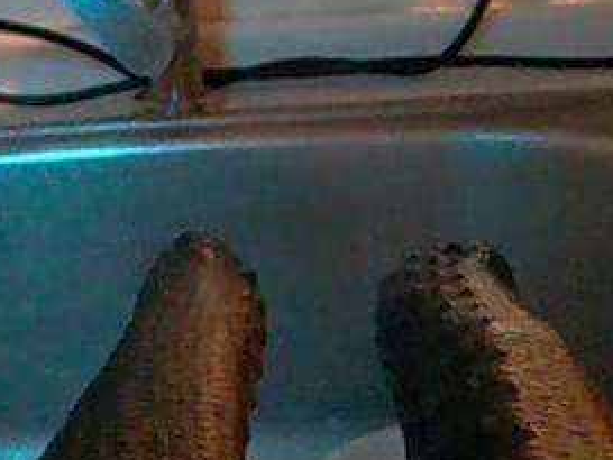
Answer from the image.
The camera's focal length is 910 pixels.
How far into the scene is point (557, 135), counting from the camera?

42 centimetres

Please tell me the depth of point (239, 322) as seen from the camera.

8 centimetres

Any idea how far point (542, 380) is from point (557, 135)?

36 centimetres

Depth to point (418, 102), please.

45 centimetres

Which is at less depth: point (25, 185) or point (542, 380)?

Point (542, 380)

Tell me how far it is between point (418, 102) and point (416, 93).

3 centimetres

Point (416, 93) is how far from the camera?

48 centimetres

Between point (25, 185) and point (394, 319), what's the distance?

36 centimetres

